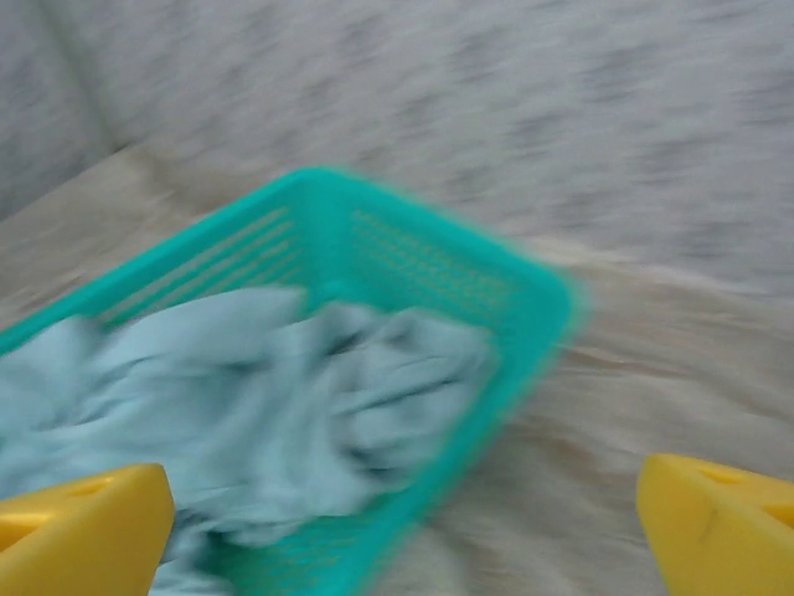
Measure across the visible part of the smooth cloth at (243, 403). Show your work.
Physical size ~ 15.8 cm
Edges: (243, 289), (243, 544)
Size in pixels = 544 - 289 = 255 px
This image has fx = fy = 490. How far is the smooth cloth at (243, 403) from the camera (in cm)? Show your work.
Distance from the camera = focal length * physical size / size in pixels = 490 * 15.8 / 255 = 30.4 cm
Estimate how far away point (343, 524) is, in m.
0.307
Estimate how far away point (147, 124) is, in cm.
66.9
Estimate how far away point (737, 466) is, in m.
0.323
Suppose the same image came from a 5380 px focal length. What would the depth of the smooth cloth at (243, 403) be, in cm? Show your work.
Distance from the camera = focal length * physical size / size in pixels = 5380 * 15.8 / 255 = 333.3 cm
